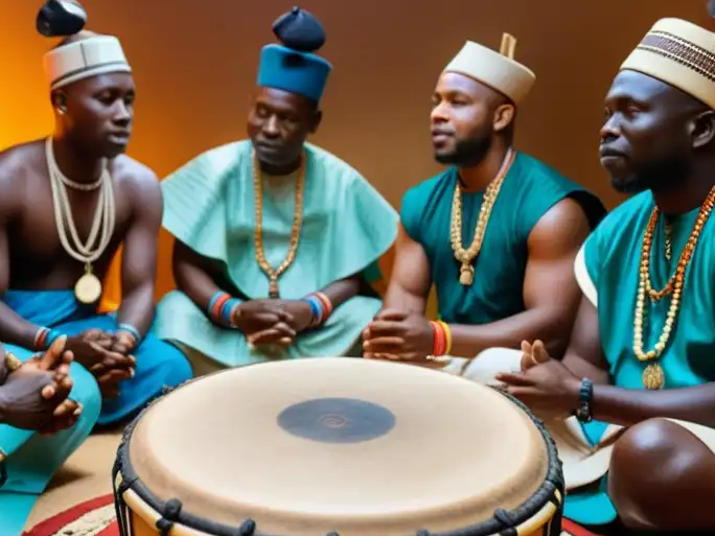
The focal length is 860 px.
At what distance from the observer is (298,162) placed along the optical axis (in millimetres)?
3794

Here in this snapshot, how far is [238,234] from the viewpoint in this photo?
3.72 metres

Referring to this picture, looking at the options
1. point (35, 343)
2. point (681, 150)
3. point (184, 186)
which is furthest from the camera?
point (184, 186)

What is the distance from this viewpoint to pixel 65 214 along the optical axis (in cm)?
328

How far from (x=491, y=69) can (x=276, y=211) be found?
1.11 meters

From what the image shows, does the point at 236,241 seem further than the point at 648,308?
Yes

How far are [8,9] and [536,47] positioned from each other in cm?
258

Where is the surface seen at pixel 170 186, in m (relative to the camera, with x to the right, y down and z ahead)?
(-0.82, -0.36, 3.71)

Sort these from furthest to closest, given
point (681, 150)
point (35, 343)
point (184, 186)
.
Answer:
1. point (184, 186)
2. point (35, 343)
3. point (681, 150)

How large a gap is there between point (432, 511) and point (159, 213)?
2.33 m

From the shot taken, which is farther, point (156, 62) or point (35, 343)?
point (156, 62)

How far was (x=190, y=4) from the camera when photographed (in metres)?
4.23

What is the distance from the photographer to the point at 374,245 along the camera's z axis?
3.80 metres

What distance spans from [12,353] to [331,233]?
59.6 inches

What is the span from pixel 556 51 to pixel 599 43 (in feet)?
0.65

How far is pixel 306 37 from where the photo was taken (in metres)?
3.48

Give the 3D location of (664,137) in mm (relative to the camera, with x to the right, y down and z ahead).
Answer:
(860, -370, 2474)

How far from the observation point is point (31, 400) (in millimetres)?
2259

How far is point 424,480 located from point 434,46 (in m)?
3.14

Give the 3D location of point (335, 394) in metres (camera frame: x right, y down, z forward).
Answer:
(-0.05, 0.27, 1.89)

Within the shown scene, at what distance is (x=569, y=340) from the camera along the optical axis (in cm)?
334

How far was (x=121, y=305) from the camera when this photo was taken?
339 centimetres
